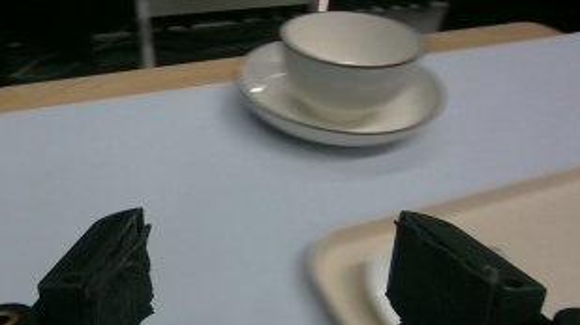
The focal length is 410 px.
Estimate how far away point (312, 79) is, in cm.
30.9
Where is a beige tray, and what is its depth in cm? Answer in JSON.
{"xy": [554, 220], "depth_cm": 28.0}
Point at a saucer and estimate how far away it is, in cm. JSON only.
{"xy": [406, 108], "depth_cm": 36.0}
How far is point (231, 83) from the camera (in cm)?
41.5
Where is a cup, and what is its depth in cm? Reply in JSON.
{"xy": [353, 51], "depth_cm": 37.0}
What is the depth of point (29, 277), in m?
0.240
